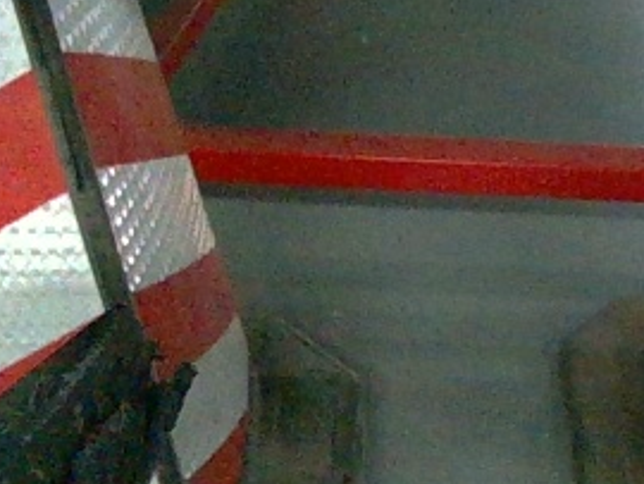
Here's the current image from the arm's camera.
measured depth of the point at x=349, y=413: 0.740m
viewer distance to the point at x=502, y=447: 0.764m
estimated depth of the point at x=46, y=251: 0.464m
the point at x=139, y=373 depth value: 0.101m
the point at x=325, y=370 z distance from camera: 0.765m
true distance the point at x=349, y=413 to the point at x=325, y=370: 0.042m
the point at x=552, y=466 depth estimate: 0.745m
